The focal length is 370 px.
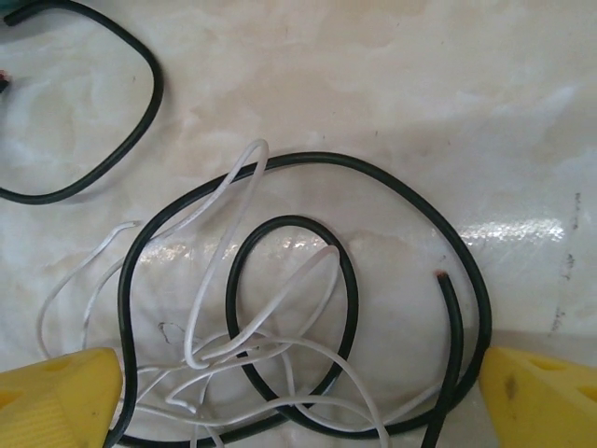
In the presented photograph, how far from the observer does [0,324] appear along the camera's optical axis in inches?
5.43

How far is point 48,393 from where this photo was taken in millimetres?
68

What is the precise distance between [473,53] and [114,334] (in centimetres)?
14.4

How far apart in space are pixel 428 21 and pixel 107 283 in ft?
0.434

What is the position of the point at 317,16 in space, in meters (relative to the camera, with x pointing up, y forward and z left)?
(0.064, 0.111, -0.006)

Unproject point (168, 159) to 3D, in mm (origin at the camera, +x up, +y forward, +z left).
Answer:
(23, 122, 43)

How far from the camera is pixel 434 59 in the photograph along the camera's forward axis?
0.104 meters

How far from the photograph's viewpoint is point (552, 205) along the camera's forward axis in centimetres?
9.8

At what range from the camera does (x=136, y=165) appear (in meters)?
0.125

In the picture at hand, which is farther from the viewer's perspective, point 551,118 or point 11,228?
point 11,228

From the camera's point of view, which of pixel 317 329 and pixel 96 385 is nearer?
pixel 96 385

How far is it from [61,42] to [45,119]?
0.093ft

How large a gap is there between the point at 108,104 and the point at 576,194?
0.147 meters

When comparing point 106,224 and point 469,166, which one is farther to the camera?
point 106,224

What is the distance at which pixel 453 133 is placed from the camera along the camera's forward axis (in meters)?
0.103

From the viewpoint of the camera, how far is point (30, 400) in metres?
0.066

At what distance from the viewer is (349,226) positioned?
110 millimetres
